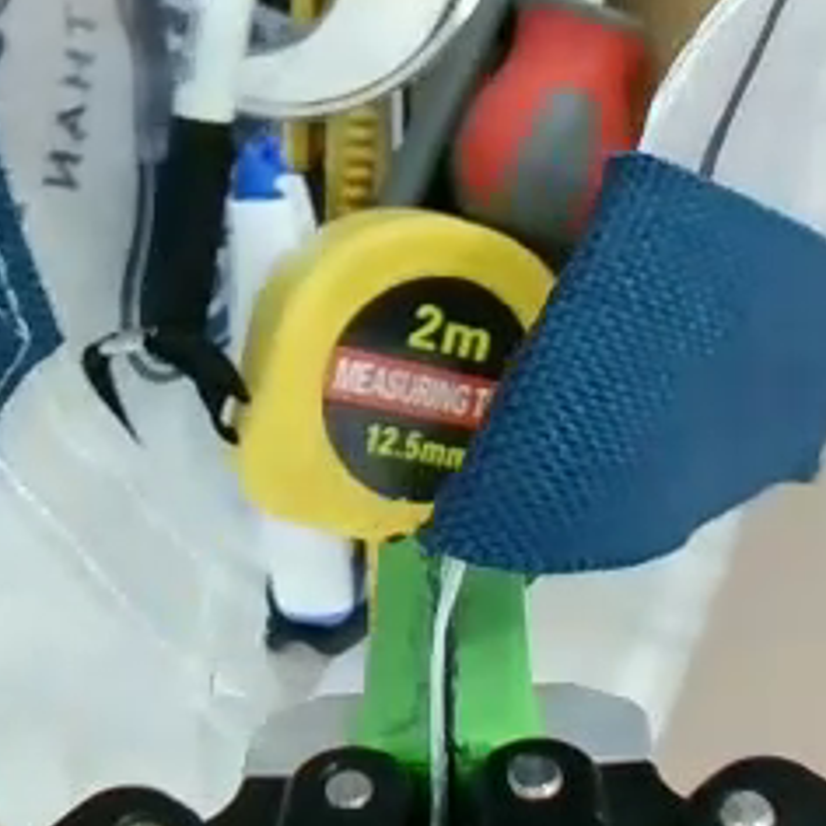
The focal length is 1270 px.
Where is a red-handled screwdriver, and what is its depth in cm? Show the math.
Pixel: (551, 113)
Endpoints: (517, 28), (641, 85)
Apparent size = √((641 − 517)² + (85 − 28)²) = 136 px
Actual size ≈ 2.7 cm
Depth = focal length × actual size ÷ apparent size = 1270 × 2.7 ÷ 136 = 25.2 cm
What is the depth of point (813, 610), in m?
0.326
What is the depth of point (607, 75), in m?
0.232
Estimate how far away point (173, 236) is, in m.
0.231
